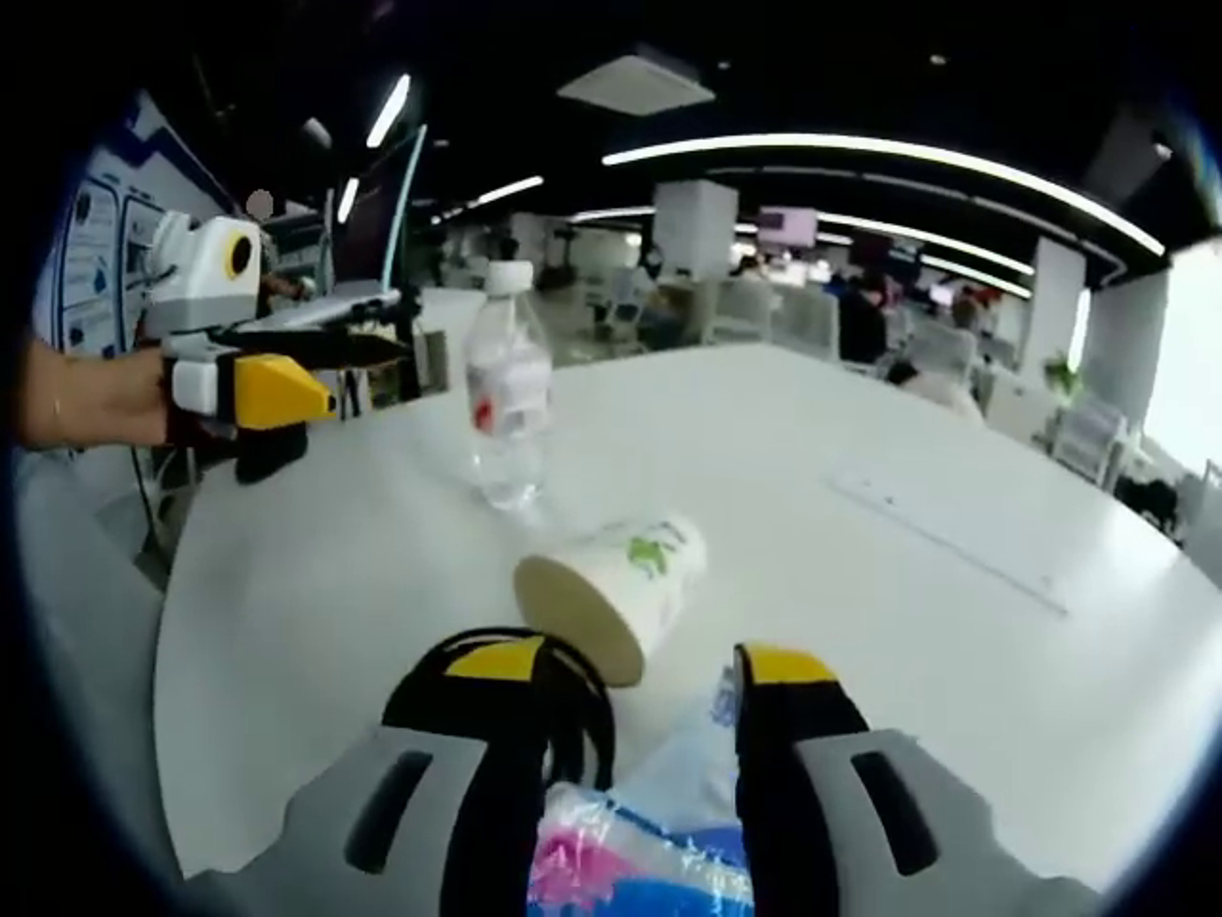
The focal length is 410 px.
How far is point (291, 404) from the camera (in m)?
0.105
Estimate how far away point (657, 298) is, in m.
3.502
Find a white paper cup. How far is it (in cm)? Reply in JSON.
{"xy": [613, 591], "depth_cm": 14.9}
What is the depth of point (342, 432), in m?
0.391
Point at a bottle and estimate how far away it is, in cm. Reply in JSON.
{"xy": [506, 352], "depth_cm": 23.8}
